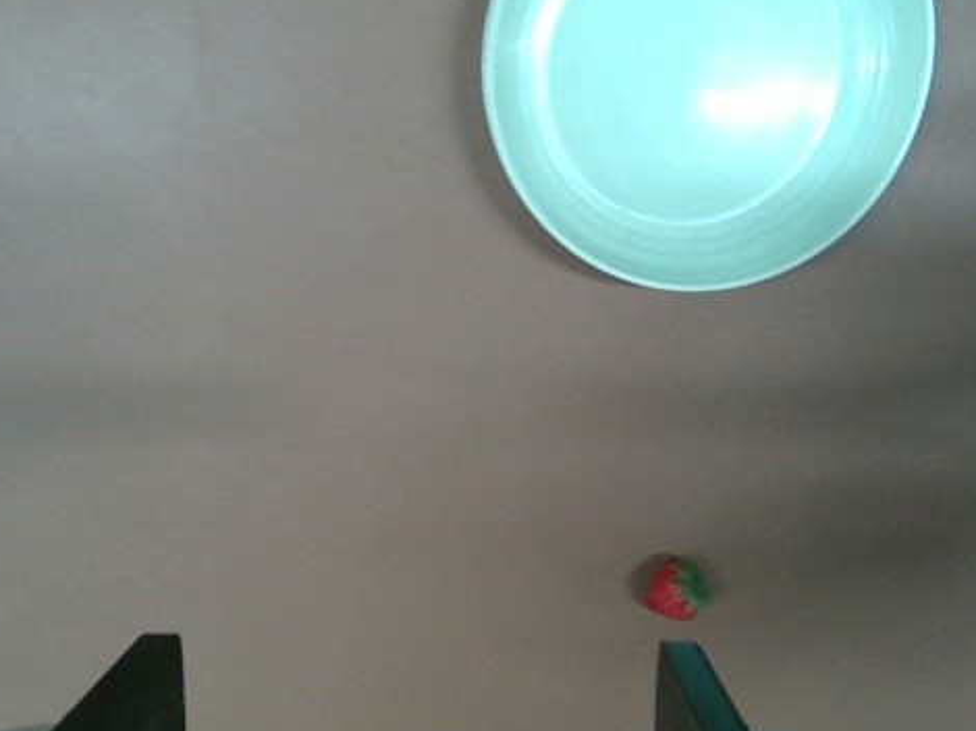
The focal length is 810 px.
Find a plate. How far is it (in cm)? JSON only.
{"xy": [711, 40], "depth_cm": 36.8}
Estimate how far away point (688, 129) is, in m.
0.38
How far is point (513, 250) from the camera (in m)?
0.40
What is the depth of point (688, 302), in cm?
40.7
